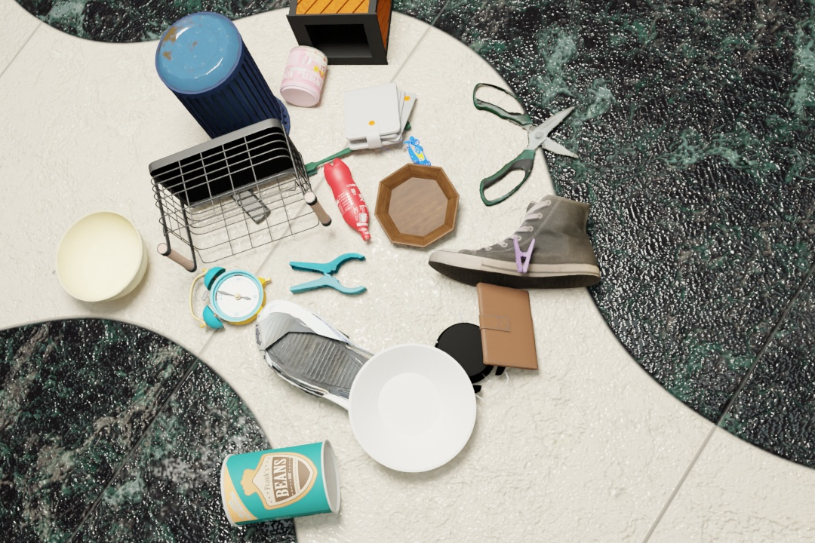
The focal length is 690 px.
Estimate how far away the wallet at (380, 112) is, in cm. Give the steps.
Edges: (344, 100), (416, 100)
Actual size ≈ 11.5 cm
Size in the image = 416 − 344 = 72 px
Depth = focal length × actual size / size in the image = 690 × 11.5 / 72 = 110.2 cm
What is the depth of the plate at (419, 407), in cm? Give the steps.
Edges: (346, 407), (476, 407)
Actual size ≈ 18.1 cm
Size in the image = 476 − 346 = 130 px
Depth = focal length × actual size / size in the image = 690 × 18.1 / 130 = 96.1 cm
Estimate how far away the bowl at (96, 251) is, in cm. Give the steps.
Edges: (55, 258), (148, 257)
Actual size ≈ 15.0 cm
Size in the image = √((148 − 55)² + (258 − 257)²) = 93 px
Depth = focal length × actual size / size in the image = 690 × 15.0 / 93 = 111.3 cm
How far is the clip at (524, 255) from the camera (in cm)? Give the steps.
Edges: (517, 239), (516, 270)
Actual size ≈ 4.2 cm
Size in the image = √((517 − 516)² + (270 − 239)²) = 31 px
Depth = focal length × actual size / size in the image = 690 × 4.2 / 31 = 93.5 cm
